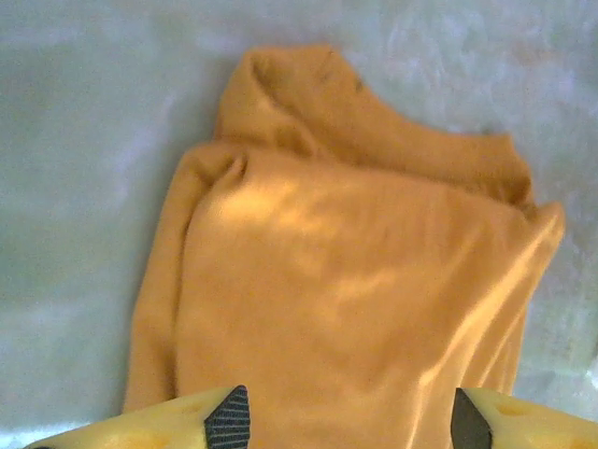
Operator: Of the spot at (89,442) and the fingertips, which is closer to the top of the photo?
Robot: the fingertips
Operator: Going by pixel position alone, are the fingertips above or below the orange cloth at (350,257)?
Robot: below
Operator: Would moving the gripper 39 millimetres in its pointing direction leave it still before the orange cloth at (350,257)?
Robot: yes
